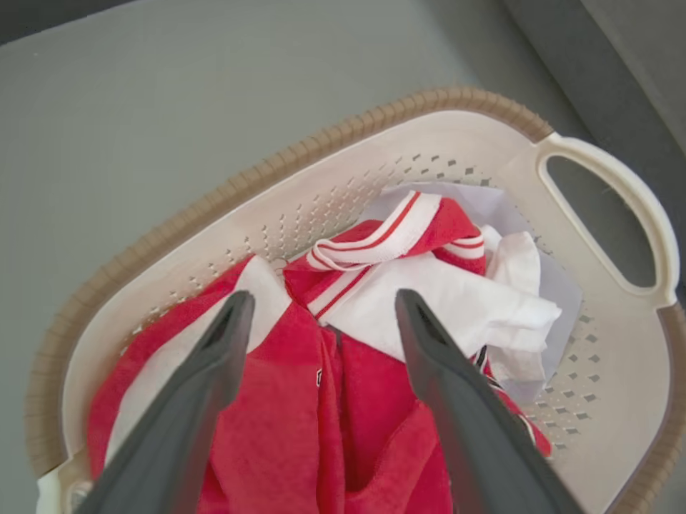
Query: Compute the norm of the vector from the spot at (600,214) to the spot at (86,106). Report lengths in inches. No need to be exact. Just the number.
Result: 21
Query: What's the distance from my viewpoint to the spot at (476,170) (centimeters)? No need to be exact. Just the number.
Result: 23
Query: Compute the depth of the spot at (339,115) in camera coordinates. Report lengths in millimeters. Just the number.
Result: 366
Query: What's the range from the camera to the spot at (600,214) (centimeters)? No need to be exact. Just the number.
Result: 39
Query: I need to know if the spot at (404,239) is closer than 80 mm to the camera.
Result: no
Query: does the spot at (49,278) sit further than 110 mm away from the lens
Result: yes
